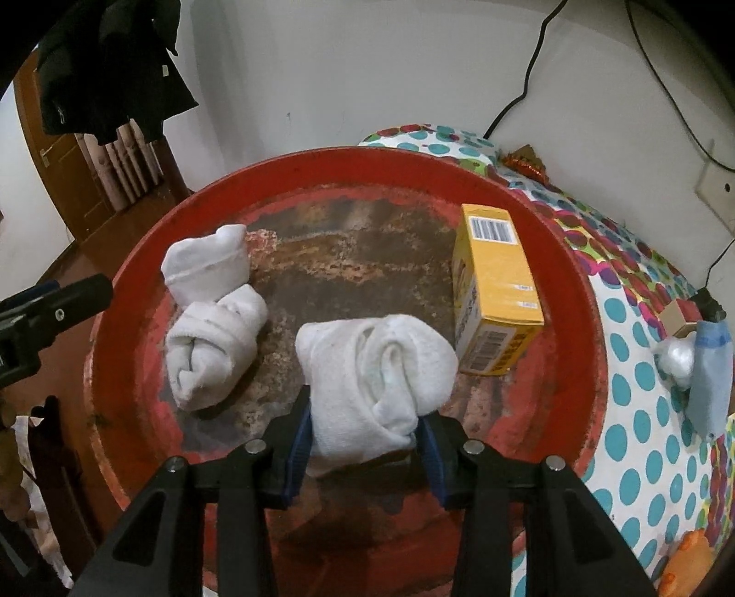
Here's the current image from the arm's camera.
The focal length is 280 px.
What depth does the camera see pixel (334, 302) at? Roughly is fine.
17 centimeters

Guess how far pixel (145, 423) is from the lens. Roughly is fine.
12 centimeters

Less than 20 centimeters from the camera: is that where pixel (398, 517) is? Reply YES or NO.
YES

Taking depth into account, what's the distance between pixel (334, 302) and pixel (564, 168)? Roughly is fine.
34 centimeters

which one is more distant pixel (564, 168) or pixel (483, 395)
pixel (564, 168)

